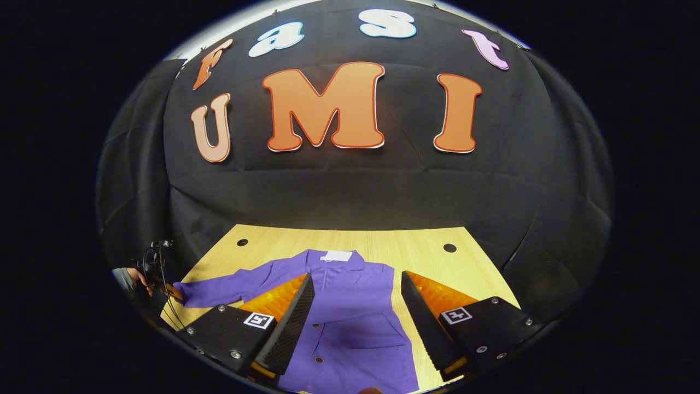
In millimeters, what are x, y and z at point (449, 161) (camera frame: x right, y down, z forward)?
(318, -149, 494)

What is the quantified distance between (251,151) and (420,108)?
0.556 meters

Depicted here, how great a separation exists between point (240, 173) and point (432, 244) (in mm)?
794

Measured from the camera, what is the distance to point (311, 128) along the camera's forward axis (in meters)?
0.459

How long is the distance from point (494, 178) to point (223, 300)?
1024 millimetres

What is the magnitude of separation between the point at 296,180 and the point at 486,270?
0.749m

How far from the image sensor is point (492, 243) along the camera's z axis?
715 mm

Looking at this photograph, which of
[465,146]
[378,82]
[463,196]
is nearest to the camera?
[378,82]

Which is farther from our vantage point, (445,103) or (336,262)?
(336,262)

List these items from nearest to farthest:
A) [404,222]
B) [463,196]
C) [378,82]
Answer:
[378,82] < [463,196] < [404,222]

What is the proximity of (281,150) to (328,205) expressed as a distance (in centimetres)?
28.1

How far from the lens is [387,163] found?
521 millimetres

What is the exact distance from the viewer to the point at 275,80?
364mm

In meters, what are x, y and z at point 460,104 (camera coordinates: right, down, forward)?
(0.321, -0.325, 0.366)

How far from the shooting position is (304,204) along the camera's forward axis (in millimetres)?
654

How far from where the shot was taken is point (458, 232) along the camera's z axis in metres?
0.669

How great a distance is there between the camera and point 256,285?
0.415m

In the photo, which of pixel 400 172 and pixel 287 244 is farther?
pixel 287 244

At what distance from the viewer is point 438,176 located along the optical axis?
21.07 inches

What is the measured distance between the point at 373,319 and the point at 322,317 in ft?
0.382

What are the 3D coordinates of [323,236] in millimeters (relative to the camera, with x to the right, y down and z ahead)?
(-112, 158, 703)

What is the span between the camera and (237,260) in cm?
52.1

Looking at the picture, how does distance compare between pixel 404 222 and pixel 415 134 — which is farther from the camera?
pixel 404 222
